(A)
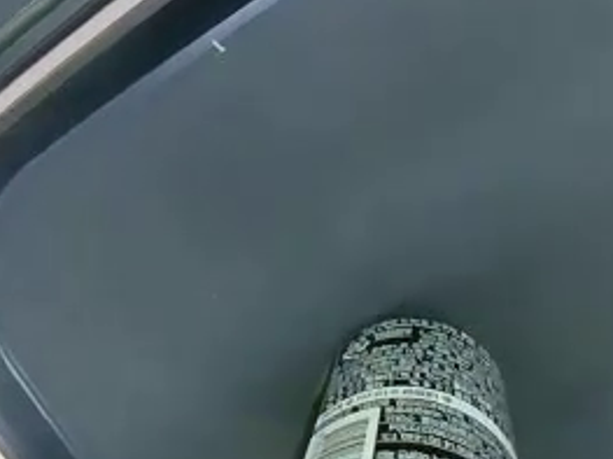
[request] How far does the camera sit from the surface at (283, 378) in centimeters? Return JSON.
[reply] {"result_cm": 23.8}
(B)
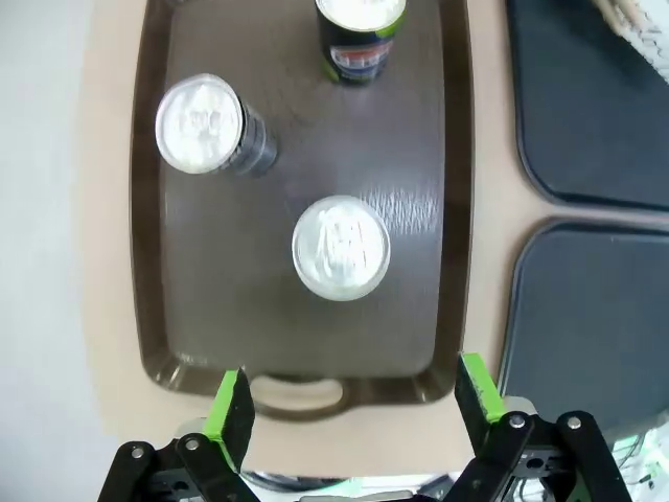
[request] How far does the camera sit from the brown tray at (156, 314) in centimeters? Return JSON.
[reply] {"result_cm": 32.2}
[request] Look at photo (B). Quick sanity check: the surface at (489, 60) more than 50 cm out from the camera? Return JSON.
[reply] {"result": false}
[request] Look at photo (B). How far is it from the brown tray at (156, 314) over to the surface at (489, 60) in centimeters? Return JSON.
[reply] {"result_cm": 38.4}
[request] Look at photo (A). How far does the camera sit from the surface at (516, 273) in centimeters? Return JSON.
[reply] {"result_cm": 22.1}
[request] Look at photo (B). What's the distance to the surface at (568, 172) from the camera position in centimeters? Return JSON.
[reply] {"result_cm": 30.3}
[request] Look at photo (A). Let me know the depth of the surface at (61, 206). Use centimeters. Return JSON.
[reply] {"result_cm": 23.7}
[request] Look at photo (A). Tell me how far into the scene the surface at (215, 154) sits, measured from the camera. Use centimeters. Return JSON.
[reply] {"result_cm": 22.7}
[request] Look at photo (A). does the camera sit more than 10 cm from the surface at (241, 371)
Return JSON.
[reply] {"result": true}
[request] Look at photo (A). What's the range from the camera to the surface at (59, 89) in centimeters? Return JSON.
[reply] {"result_cm": 22.8}
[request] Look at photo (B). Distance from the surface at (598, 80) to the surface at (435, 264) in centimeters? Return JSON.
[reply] {"result_cm": 25.9}
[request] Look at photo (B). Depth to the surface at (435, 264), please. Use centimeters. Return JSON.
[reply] {"result_cm": 31.8}
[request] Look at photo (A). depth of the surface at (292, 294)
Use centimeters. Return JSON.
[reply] {"result_cm": 23.2}
